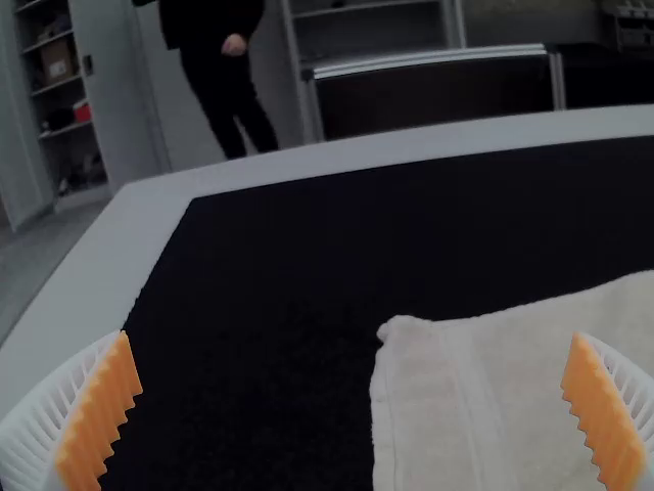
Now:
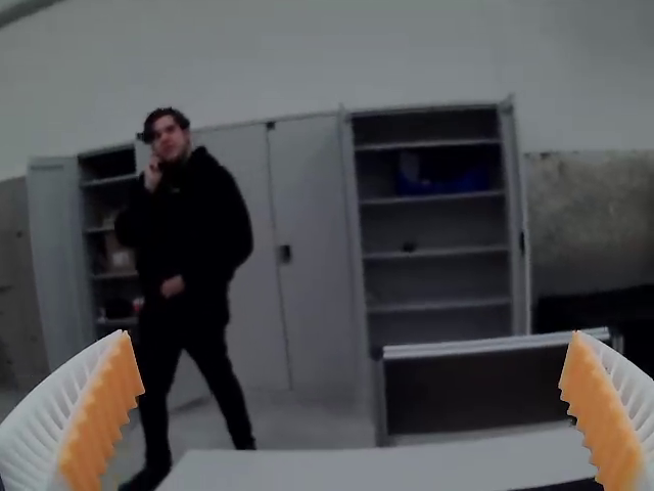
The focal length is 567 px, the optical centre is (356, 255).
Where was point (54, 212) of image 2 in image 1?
out of view
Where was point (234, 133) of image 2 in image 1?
out of view
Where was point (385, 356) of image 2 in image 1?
[316, 77]
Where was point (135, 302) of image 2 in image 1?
[75, 107]
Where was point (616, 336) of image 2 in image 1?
[553, 52]
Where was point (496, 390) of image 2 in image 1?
[433, 102]
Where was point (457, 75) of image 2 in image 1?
out of view
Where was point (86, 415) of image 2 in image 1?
on the gripper
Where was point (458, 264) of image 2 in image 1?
[389, 18]
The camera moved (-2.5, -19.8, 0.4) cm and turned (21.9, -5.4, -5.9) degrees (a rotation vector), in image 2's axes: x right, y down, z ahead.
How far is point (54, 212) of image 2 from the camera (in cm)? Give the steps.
Same point in image 1: out of view, so can't triangulate
Estimated depth ≈ 334.2 cm
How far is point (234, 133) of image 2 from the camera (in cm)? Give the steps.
Same point in image 1: out of view, so can't triangulate
Estimated depth ≈ 345.9 cm
